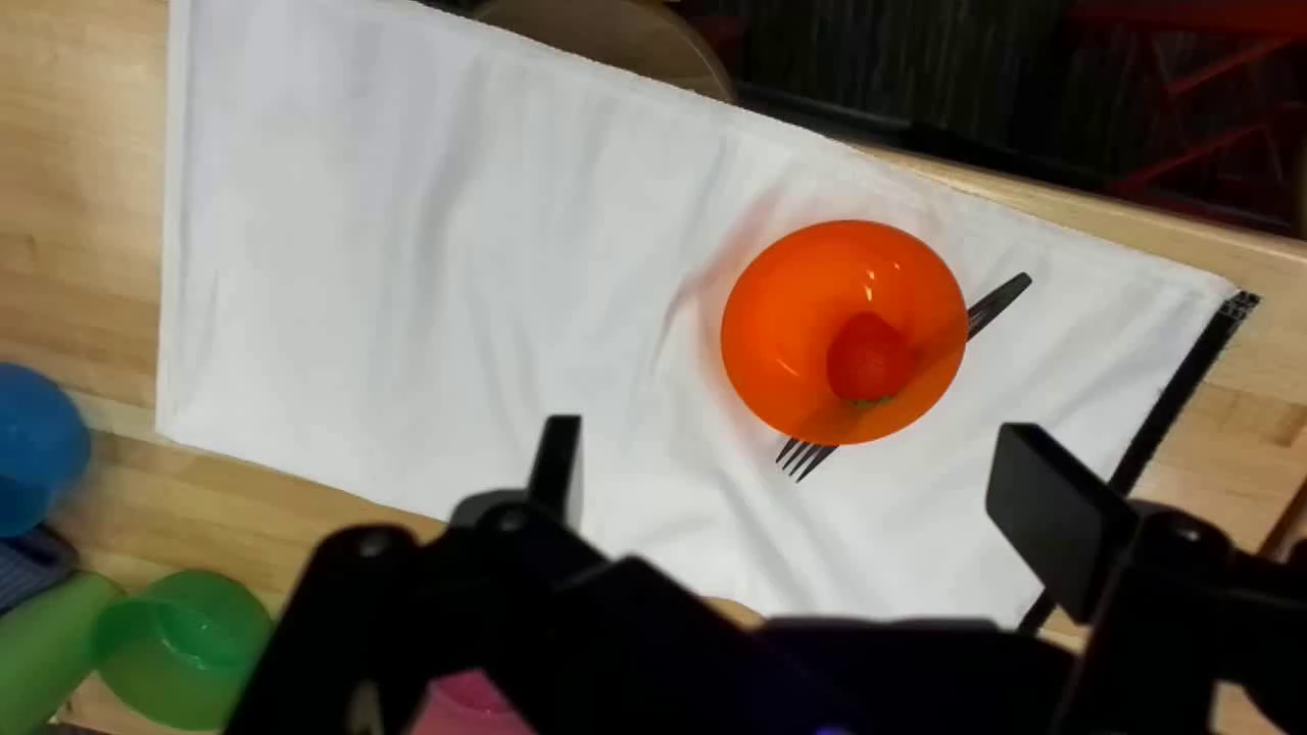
Measured from the camera, the orange bowl is 38.0 centimetres away.
The orange bowl is roughly 12.1 centimetres across.
The breadth of the red strawberry is about 4.3 centimetres.
The Euclidean distance from the white cloth at x=474, y=215 to the orange bowl at x=841, y=268 measures 20.1 centimetres.
The white cloth lies at roughly 41.6 centimetres from the camera.
